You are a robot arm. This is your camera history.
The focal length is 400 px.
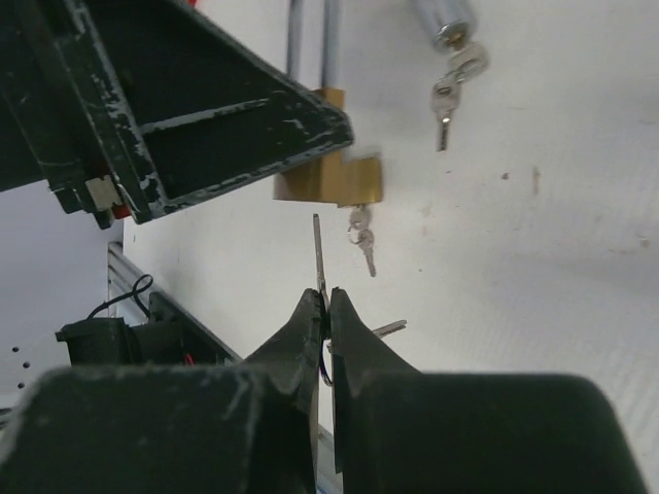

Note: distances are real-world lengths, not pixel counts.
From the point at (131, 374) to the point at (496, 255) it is 22.4 cm.
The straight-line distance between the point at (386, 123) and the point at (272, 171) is 16.0 cm.
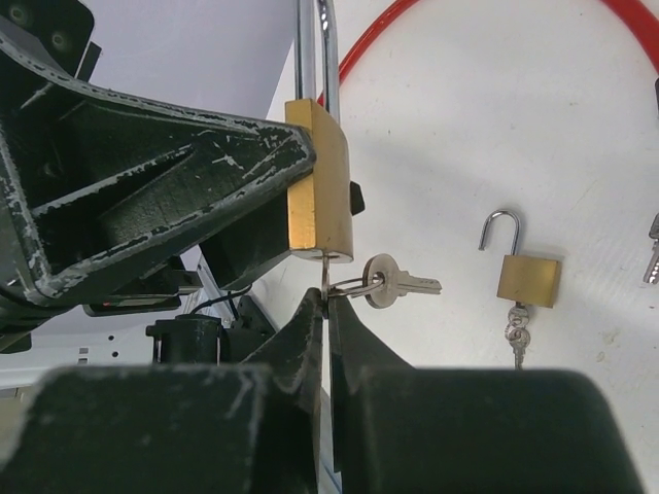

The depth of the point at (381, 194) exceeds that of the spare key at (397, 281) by 24.9 cm.
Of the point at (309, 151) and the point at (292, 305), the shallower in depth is the point at (309, 151).
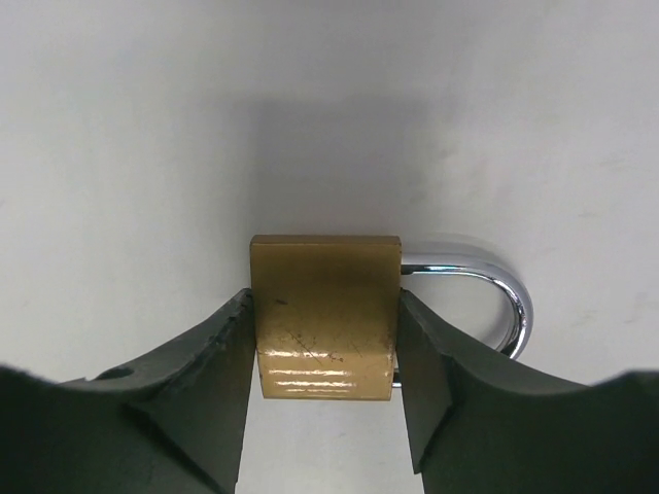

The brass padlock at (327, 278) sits 13.4 cm from the camera.
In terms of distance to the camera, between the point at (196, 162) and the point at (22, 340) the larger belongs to the point at (22, 340).
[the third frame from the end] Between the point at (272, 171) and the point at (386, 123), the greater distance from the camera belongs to the point at (386, 123).
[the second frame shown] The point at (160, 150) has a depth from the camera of 11.9 cm.
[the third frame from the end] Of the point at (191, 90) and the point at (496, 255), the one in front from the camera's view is the point at (191, 90).
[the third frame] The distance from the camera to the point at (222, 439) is 9.7 cm.
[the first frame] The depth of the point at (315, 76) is 32.1 cm.
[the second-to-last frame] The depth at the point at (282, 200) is 17.2 cm.
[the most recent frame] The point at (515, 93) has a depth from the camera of 12.0 cm.
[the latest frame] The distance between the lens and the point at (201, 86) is 12.4 cm.
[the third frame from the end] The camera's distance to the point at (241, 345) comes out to 42.8 cm.
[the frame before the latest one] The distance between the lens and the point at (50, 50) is 18.0 cm.
